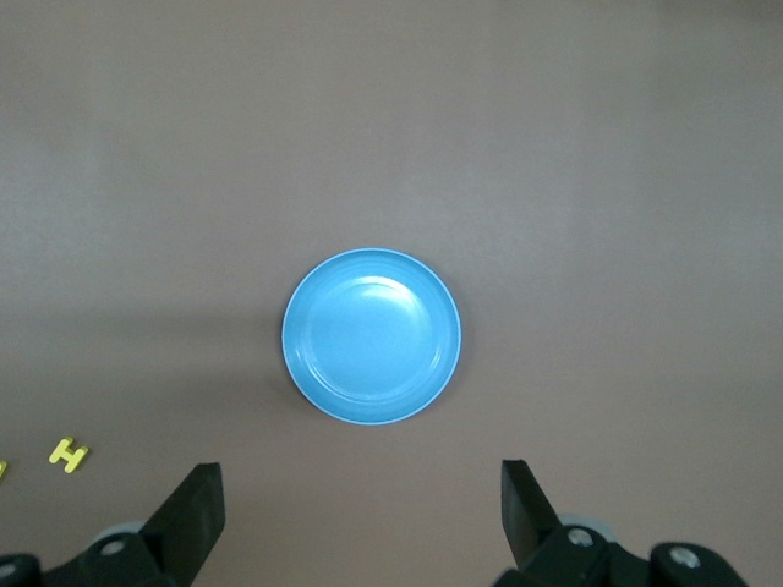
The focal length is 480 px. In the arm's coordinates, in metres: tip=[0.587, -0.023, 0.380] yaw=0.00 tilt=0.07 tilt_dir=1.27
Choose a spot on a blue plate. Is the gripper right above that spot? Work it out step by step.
Blue plate: pixel (373, 336)
Going straight down, the gripper lands at: (374, 332)
Error right in the image ≈ -0.002 m
Error up in the image ≈ -0.005 m
Image right, in the arm's axes = (cos(yaw), sin(yaw)) = (cos(0.00), sin(0.00)) = (1.000, 0.000)
Image up, in the arm's axes = (-sin(yaw), cos(yaw)) = (0.000, 1.000)
Move = error right * image right + error up * image up = -0.002 * (1.000, 0.000) + (-0.005) * (0.000, 1.000) = (-0.002, -0.005) m
New position = tip + move = (0.587, -0.023) + (-0.002, -0.005) = (0.585, -0.028) m
Length of the move = sqrt((-0.002)^2 + (-0.005)^2) = 0.005 m
Lined up (within 0.02 m)? 0.005 < 0.02, so yes
